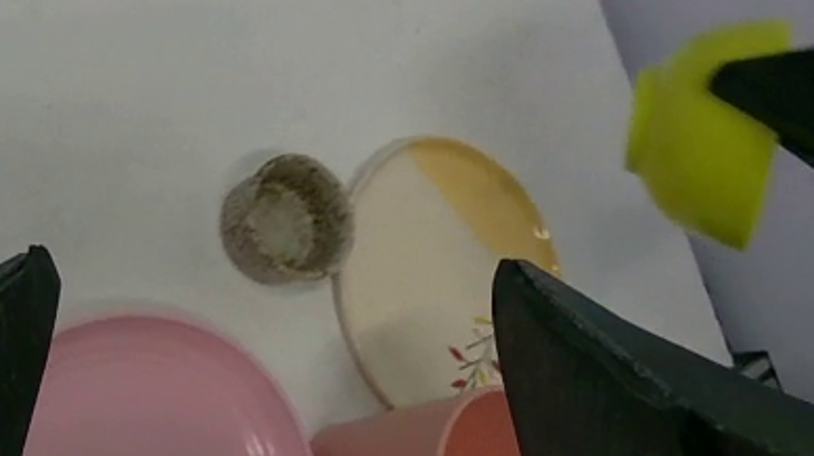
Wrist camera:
Prompt: Pushed sideways the long way to the frame's border, which border does the lime-green bowl at (699, 153) hit, right or left?
[A] left
[B] right
Response: A

Prompt: Starting from the centre of the picture, which direction leads away from the lime-green bowl at (699, 153), right or left?
[A] left
[B] right
Response: A

